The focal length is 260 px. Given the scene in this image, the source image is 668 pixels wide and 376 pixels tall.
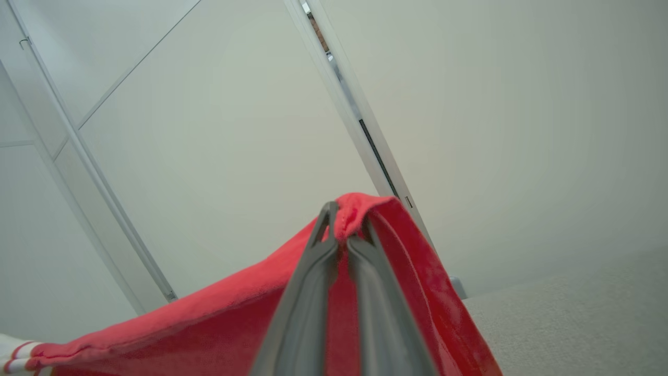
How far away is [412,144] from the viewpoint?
651mm

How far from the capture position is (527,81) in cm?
54.7

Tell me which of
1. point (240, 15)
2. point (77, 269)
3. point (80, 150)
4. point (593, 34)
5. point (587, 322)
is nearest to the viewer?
point (587, 322)

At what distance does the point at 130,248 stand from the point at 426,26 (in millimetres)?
1255

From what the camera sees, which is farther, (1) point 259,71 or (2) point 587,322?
(1) point 259,71

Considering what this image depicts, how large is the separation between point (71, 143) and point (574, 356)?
149.0 cm

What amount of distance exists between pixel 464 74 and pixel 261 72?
0.512 metres

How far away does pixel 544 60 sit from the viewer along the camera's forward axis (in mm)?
529

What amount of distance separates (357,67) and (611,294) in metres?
0.621

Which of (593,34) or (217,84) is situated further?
(217,84)

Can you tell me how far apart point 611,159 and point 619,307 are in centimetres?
41.7

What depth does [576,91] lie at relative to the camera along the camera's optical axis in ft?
1.721

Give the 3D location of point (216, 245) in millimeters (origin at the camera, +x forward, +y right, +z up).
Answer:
(912, -416, -207)

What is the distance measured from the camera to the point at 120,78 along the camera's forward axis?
812 mm

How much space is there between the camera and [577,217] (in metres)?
0.583

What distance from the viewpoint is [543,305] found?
13.44 inches

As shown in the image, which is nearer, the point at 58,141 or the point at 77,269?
the point at 77,269

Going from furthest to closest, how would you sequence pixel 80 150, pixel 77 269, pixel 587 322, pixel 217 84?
pixel 80 150, pixel 77 269, pixel 217 84, pixel 587 322

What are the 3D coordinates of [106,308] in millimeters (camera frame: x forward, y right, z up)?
(871, -796, -424)

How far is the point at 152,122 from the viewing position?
845 mm

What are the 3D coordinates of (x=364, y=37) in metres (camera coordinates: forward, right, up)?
(0.618, 0.075, 0.362)

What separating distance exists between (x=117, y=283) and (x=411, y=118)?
1.170m

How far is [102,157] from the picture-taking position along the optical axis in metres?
0.952
